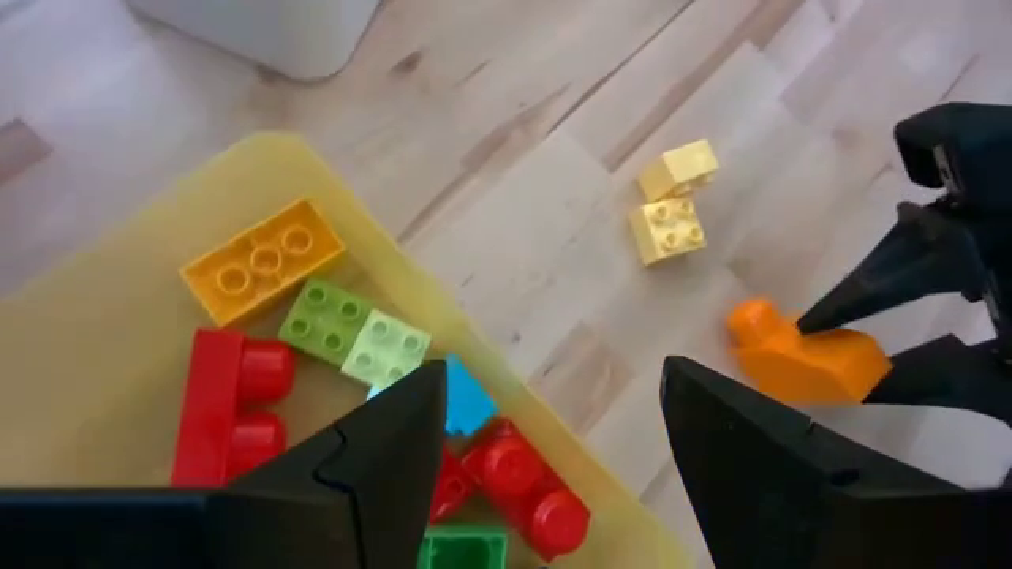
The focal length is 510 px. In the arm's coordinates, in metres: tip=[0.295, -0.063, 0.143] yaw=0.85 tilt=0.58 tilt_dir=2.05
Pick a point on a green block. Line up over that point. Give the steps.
Green block: pixel (328, 313)
Spot straight below the gripper: (468, 383)
Offset right in the image ≈ -0.064 m
Offset up in the image ≈ 0.032 m
Image right, in the arm's axes = (cos(yaw), sin(yaw)) = (cos(0.85), sin(0.85)) = (0.660, 0.751)
Image up, in the arm's axes = (-sin(yaw), cos(yaw)) = (-0.751, 0.660)
Move = offset right × image right + offset up × image up = -0.064 × (0.660, 0.751) + 0.032 × (-0.751, 0.660) = (-0.066, -0.027) m
Goal = tip + move = (0.295, -0.063) + (-0.066, -0.027) = (0.229, -0.090) m
Distance to move = √((-0.066)² + (-0.027)²) = 0.071 m
Lined up before the move (within 0.02 m)? 0.071 ≥ 0.02, so no
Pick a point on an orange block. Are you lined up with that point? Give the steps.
Orange block: pixel (827, 365)
Spot straight below the gripper: (468, 383)
Offset right in the image ≈ 0.172 m
Offset up in the image ≈ 0.009 m
Image right, in the arm's axes = (cos(yaw), sin(yaw)) = (cos(0.85), sin(0.85)) = (0.660, 0.751)
Image up, in the arm's axes = (-sin(yaw), cos(yaw)) = (-0.751, 0.660)
Move = offset right × image right + offset up × image up = 0.172 × (0.660, 0.751) + 0.009 × (-0.751, 0.660) = (0.107, 0.135) m
Goal = tip + move = (0.295, -0.063) + (0.107, 0.135) = (0.402, 0.072) m
Distance to move = √(0.107² + 0.135²) = 0.172 m
Lined up (within 0.02 m)? 0.172 ≥ 0.02, so no
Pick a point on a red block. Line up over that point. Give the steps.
Red block: pixel (230, 440)
Spot straight below the gripper: (468, 383)
Offset right in the image ≈ -0.098 m
Offset up in the image ≈ -0.023 m
Image right, in the arm's axes = (cos(yaw), sin(yaw)) = (cos(0.85), sin(0.85)) = (0.660, 0.751)
Image up, in the arm's axes = (-sin(yaw), cos(yaw)) = (-0.751, 0.660)
Move = offset right × image right + offset up × image up = -0.098 × (0.660, 0.751) + (-0.023) × (-0.751, 0.660) = (-0.047, -0.089) m
Goal = tip + move = (0.295, -0.063) + (-0.047, -0.089) = (0.248, -0.152) m
Distance to move = √((-0.047)² + (-0.089)²) = 0.101 m
Lined up before the move (within 0.02 m)? 0.101 ≥ 0.02, so no
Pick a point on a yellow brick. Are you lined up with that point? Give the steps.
Yellow brick: pixel (680, 173)
Spot straight below the gripper: (468, 383)
Offset right in the image ≈ 0.116 m
Offset up in the image ≈ 0.114 m
Image right, in the arm's axes = (cos(yaw), sin(yaw)) = (cos(0.85), sin(0.85)) = (0.660, 0.751)
Image up, in the arm's axes = (-sin(yaw), cos(yaw)) = (-0.751, 0.660)
Move = offset right × image right + offset up × image up = 0.116 × (0.660, 0.751) + 0.114 × (-0.751, 0.660) = (-0.009, 0.162) m
Goal = tip + move = (0.295, -0.063) + (-0.009, 0.162) = (0.286, 0.099) m
Distance to move = √((-0.009)² + 0.162²) = 0.162 m
Lined up (within 0.02 m)? 0.162 ≥ 0.02, so no
